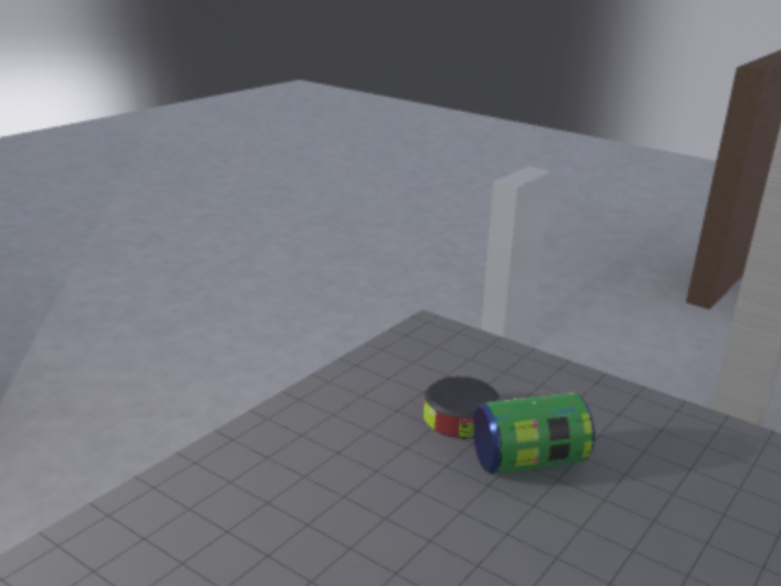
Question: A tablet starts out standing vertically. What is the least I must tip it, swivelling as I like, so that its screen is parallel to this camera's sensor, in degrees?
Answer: 25

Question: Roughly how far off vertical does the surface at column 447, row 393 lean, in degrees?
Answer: 90

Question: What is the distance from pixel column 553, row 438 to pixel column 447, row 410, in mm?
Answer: 129

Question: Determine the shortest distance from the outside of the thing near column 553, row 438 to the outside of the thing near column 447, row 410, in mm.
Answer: 14

